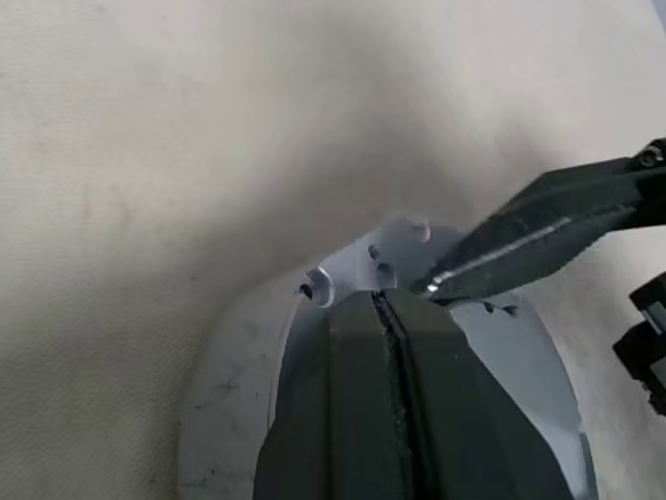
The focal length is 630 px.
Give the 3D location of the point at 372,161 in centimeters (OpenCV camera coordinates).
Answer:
(1.1, -2.6, 18.7)

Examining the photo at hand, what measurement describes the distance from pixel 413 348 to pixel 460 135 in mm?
166

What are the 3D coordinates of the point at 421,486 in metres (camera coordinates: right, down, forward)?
(0.009, 0.023, 0.061)

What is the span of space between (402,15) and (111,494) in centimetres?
18.7

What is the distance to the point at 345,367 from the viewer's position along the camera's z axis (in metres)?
0.072

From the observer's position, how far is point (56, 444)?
9.9 cm

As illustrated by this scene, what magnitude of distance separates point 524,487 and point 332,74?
14.7 centimetres

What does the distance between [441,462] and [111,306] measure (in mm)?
73

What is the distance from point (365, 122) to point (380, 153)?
1.0 cm

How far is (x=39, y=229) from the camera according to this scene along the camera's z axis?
108 millimetres

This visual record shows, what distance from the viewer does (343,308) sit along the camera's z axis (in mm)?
89

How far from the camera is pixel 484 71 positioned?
0.258 m

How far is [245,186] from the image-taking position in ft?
0.483

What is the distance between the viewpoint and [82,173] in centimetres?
11.7

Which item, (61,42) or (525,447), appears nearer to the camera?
(525,447)

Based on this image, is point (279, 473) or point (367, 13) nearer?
point (279, 473)

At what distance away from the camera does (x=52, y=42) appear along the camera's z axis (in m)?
0.122

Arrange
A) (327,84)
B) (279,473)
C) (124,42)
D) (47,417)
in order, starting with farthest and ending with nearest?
1. (327,84)
2. (124,42)
3. (47,417)
4. (279,473)

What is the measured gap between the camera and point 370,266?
0.116 metres

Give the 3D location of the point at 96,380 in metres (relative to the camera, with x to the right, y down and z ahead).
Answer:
(-0.041, 0.023, 0.107)

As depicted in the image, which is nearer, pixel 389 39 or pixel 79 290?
pixel 79 290

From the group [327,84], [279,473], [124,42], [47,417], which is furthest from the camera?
[327,84]

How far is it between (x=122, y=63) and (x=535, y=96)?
0.206 m
